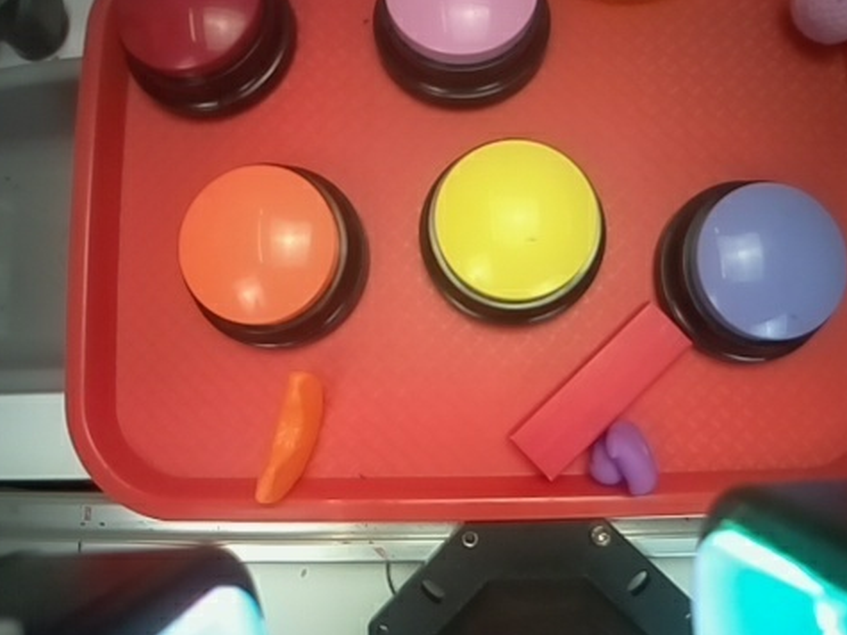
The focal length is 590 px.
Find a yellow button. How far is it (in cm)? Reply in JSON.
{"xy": [518, 227], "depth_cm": 25.1}
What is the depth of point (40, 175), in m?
0.288
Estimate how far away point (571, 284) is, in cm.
25.9
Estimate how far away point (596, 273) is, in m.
0.277
